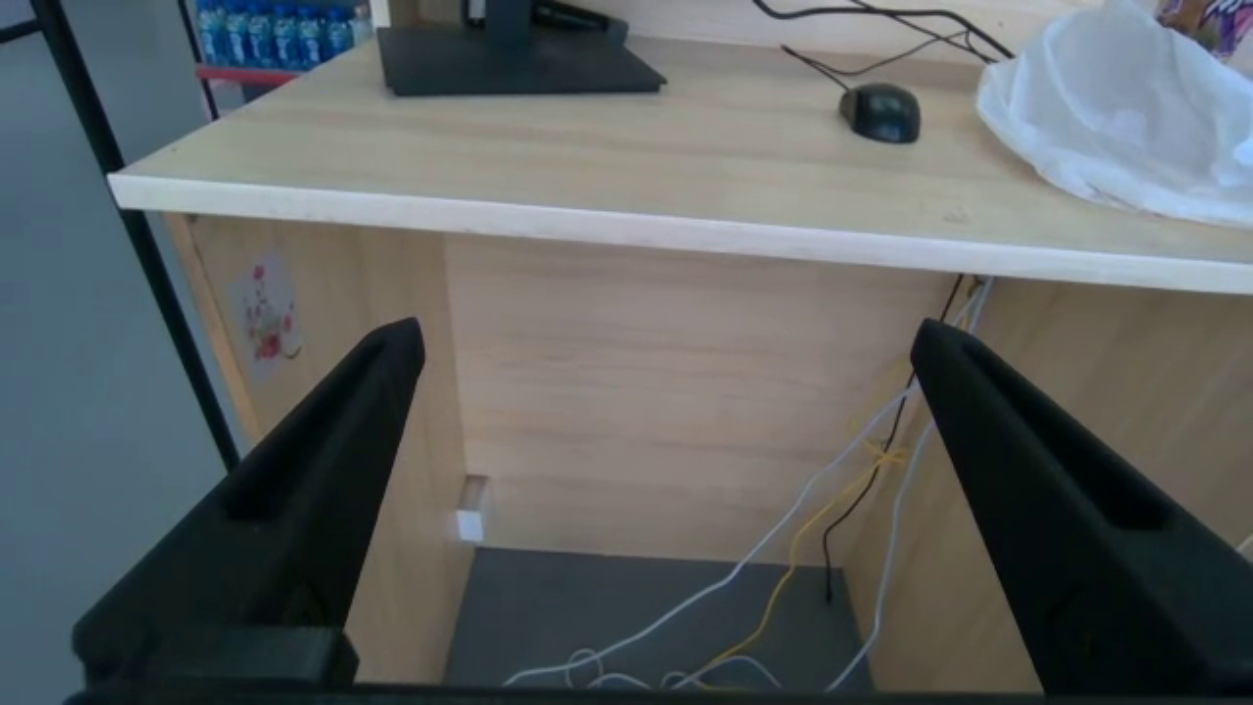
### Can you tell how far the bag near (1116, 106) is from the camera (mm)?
~381 mm.

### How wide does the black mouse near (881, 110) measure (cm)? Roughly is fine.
~5 cm.

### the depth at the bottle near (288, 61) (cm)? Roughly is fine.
~127 cm.

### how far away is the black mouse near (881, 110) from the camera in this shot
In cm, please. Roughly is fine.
~47 cm.

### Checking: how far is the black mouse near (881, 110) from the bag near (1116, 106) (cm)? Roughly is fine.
~14 cm.

